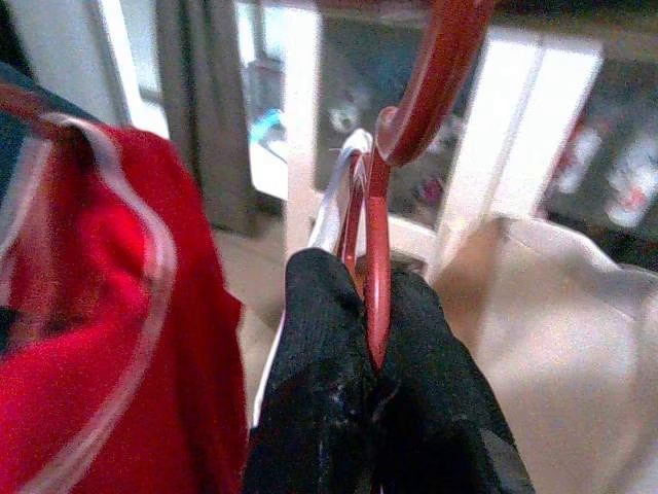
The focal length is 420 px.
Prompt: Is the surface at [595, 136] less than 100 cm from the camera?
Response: Yes.

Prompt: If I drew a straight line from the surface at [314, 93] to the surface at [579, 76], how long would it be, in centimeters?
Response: Around 37.6 cm.

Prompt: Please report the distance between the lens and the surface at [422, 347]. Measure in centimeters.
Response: Around 6.5 cm.

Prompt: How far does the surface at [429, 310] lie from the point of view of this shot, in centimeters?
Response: Around 7.4 cm.

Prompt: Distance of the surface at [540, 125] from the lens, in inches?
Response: Around 19.6 in.

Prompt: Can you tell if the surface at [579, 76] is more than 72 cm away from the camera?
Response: No.

